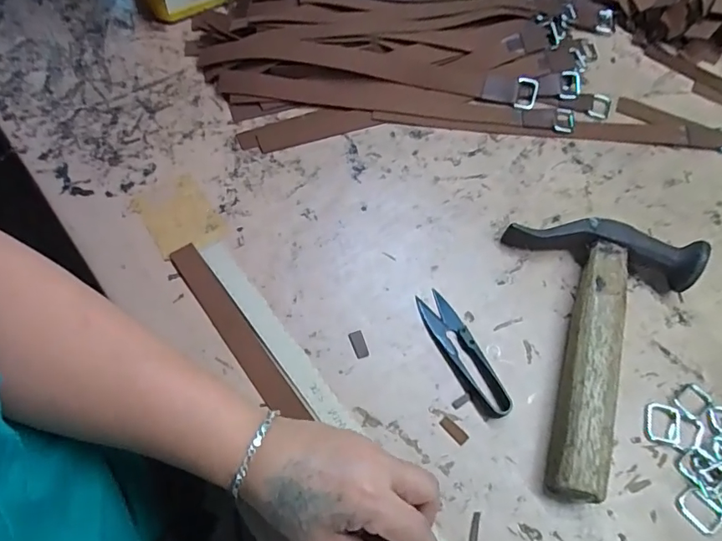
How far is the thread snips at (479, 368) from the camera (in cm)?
34.3
